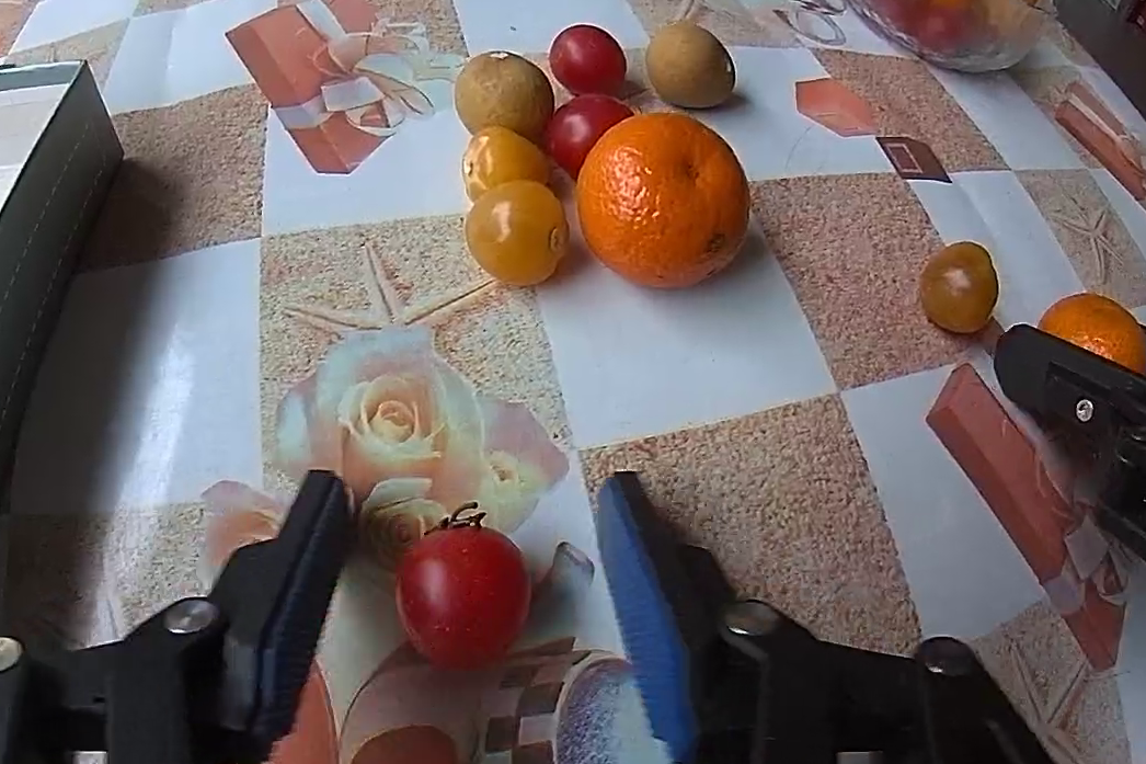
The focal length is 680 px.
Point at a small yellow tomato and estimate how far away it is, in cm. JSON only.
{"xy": [517, 231], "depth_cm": 14.3}
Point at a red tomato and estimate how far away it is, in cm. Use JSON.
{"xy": [577, 122], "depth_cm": 16.3}
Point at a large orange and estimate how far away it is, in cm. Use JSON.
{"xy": [663, 202], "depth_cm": 13.1}
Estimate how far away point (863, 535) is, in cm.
12.1
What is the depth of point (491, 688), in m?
0.108
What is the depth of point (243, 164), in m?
0.177
